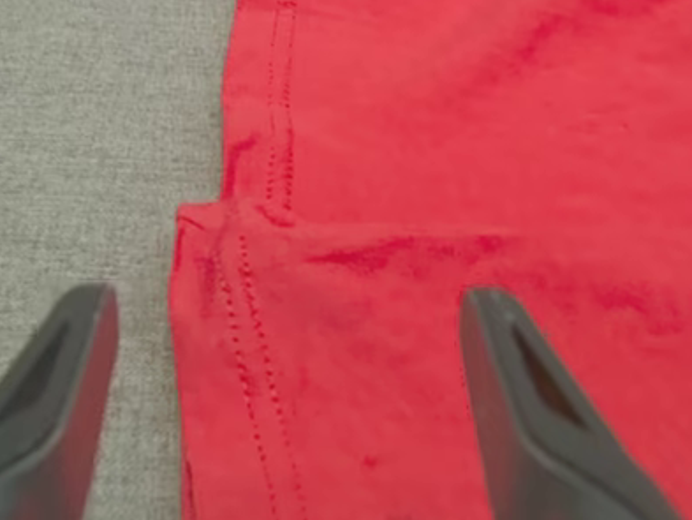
Between pixel 354,166 and the stitched hem at 273,508, the one more in the foreground is the stitched hem at 273,508.
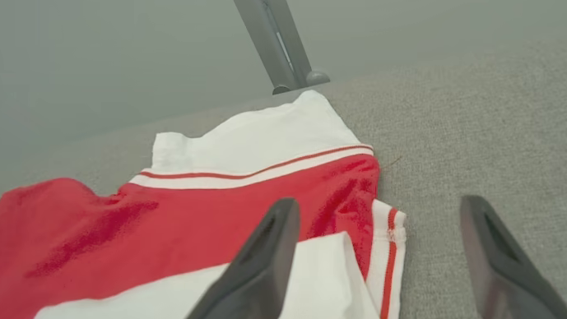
Between pixel 52,87 and pixel 14,288, the one more in the foreground is pixel 14,288.
